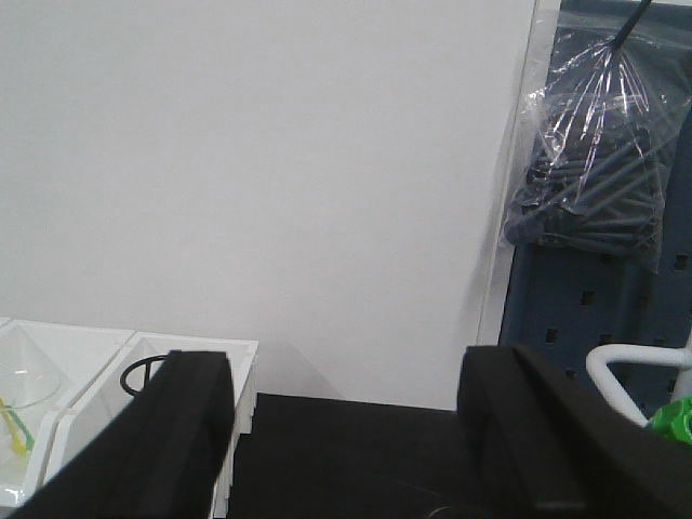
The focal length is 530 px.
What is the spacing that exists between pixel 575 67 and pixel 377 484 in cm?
52.0

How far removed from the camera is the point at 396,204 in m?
0.688

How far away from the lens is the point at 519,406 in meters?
0.090

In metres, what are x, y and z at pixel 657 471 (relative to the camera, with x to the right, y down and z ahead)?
(0.039, 0.029, 0.068)

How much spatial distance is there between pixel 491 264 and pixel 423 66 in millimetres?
265

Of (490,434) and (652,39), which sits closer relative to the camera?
(490,434)

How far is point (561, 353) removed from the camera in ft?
2.316

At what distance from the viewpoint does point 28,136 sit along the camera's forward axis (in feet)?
2.232

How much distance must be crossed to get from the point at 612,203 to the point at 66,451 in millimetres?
604

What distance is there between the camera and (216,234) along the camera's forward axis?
0.708 meters

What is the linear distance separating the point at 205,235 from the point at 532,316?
438mm

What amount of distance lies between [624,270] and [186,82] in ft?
1.924

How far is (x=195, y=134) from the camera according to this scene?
672 millimetres

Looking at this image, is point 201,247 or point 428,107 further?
point 201,247

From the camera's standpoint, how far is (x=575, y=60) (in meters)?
0.599

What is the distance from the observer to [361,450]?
0.670m

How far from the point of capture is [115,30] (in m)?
0.639

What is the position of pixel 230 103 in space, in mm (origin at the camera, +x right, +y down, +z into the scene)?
(-140, -174, 659)

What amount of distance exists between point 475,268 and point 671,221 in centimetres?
23.6

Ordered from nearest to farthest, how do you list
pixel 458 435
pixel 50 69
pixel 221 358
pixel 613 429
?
pixel 613 429, pixel 221 358, pixel 50 69, pixel 458 435

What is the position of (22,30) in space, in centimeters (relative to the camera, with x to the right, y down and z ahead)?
(-38.5, -25.6, 64.3)

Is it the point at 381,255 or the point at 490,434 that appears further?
the point at 381,255

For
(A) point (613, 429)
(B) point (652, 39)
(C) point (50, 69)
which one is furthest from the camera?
(C) point (50, 69)
